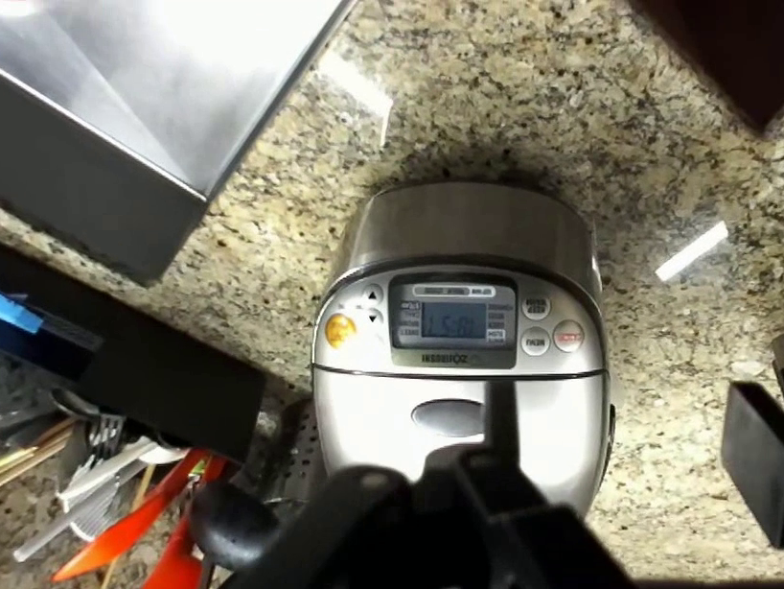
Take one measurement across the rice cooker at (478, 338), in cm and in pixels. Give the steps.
Real span ≈ 20.2 cm
Opposite edges: (320, 312), (607, 360)
Span in the image = √((607 - 320)² + (360 - 312)²) = 291 px
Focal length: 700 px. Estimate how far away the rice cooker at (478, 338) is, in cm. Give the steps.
Distance = focal length × real span / span in the image = 700 × 20.2 / 291 = 48.6 cm
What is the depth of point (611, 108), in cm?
54.0
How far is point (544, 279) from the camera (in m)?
0.47
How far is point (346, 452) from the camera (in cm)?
51.3
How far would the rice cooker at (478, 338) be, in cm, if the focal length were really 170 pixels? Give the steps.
Distance = focal length × real span / span in the image = 170 × 20.2 / 291 = 11.8 cm
